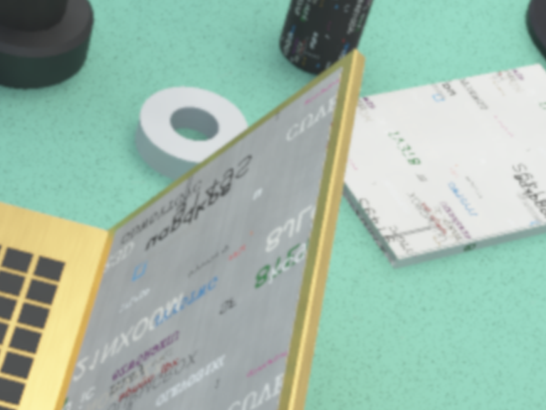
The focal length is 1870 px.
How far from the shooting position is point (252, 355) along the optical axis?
2.810 ft

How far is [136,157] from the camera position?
1169 mm

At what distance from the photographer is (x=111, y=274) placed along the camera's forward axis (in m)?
1.052

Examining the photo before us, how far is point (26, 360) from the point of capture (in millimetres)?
1015

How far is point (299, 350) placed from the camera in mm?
826

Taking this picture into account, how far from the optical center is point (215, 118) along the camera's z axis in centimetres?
118.3

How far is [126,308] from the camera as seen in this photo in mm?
1005

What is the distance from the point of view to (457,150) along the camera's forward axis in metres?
1.227
